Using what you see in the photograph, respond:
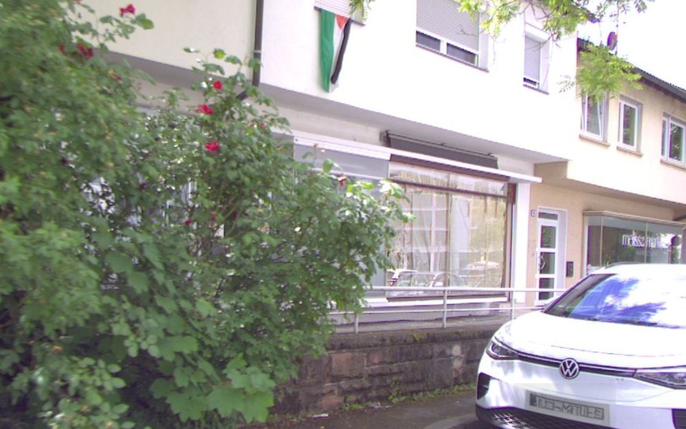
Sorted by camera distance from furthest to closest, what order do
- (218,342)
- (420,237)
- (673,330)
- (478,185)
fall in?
1. (478,185)
2. (420,237)
3. (673,330)
4. (218,342)

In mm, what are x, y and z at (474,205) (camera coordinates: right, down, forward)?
(2605, -154, 14759)

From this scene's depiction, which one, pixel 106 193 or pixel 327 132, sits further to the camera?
pixel 327 132

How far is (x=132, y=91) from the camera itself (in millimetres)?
3114

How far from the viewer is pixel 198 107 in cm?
356

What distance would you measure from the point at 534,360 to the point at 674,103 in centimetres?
1839

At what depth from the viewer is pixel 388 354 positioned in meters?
6.72

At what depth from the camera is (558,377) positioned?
217 inches

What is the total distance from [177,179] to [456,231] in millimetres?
11007

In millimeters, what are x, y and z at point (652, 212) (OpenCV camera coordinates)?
(8819, 37, 21752)

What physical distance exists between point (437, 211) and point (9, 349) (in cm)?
1110

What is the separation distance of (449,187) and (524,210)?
383 cm

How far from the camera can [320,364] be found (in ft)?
19.6

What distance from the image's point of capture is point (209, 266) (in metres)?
3.34

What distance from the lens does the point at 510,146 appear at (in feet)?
50.7

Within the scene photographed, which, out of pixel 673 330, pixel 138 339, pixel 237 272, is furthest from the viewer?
pixel 673 330

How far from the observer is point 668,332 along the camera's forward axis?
5622mm

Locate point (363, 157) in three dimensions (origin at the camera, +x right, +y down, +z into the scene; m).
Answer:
(0.30, -0.93, 12.12)

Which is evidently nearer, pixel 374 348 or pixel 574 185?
pixel 374 348

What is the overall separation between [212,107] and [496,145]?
40.1 feet

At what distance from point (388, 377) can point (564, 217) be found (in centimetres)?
1359

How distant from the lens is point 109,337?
280 cm

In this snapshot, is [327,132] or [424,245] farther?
[424,245]
